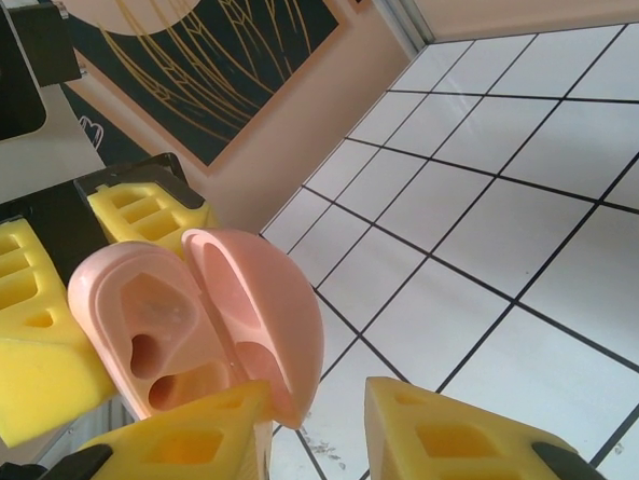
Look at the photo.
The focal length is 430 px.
Which is at less depth: point x=561, y=196 or point x=635, y=213? Reply in plain English.

Point x=635, y=213, I think.

is the camera less than 15 in away from point x=610, y=306
Answer yes or no.

yes

Does point x=527, y=229 or point x=25, y=114 sit farther from the camera? Reply in plain English.

Looks like point x=527, y=229.

